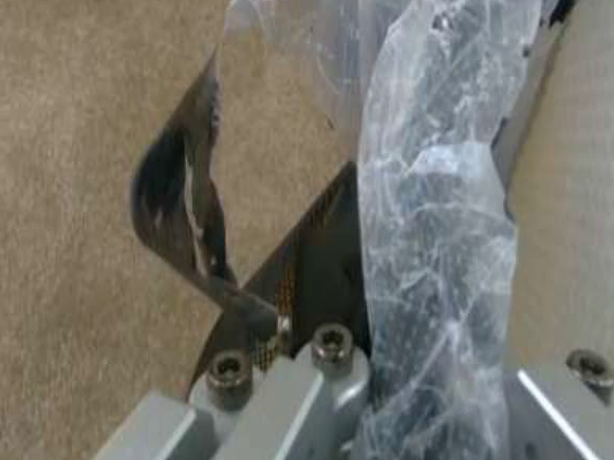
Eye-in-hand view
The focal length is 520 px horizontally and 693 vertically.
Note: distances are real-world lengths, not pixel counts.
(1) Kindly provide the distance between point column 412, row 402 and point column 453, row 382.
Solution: Estimated: 0.9 cm.
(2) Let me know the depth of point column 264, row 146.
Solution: Somewhere near 58.1 cm.
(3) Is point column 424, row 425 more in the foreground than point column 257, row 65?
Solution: Yep
